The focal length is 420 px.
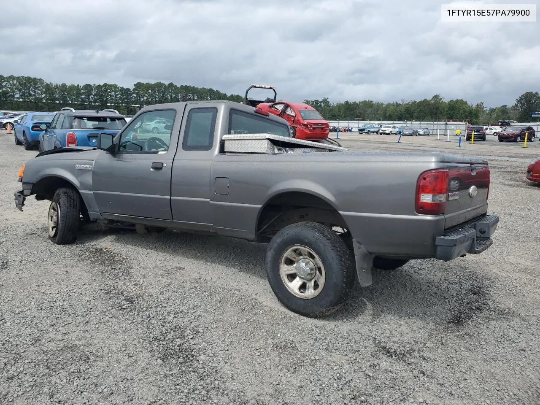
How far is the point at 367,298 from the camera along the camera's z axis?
402cm

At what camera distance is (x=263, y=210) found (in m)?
4.02

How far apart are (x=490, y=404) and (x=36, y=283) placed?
4.03 metres

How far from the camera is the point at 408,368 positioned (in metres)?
2.86

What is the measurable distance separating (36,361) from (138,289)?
1.31 meters

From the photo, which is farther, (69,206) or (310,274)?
(69,206)

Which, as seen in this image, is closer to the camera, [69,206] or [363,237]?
[363,237]

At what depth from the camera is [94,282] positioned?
4.25 meters

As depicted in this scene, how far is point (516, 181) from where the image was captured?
39.2ft

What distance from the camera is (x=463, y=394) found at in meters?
2.58

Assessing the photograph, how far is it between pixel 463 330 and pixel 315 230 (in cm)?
145

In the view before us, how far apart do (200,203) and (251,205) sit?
2.11 feet

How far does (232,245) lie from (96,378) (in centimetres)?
305

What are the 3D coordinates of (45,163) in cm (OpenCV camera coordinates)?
(-301, -52, 563)

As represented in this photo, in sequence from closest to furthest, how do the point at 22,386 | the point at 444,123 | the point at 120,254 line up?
the point at 22,386 < the point at 120,254 < the point at 444,123

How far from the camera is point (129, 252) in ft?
17.3

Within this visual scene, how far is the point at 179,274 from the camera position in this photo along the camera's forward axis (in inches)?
179

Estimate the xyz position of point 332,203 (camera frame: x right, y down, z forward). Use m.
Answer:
(0.50, 0.01, 3.38)

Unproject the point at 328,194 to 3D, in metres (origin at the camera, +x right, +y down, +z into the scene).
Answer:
(0.47, -0.07, 3.39)

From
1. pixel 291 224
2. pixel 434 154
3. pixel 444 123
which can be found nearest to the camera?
pixel 434 154

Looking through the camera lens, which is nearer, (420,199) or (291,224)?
(420,199)

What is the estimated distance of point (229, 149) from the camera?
414 cm

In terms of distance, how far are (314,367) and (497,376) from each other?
120 cm
